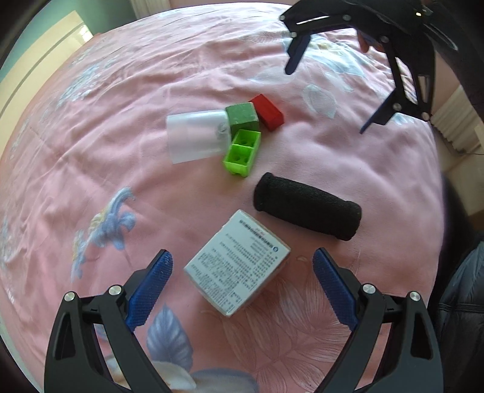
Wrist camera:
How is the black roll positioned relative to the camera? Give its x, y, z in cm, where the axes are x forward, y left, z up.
[13.1, -4.7, -0.5]
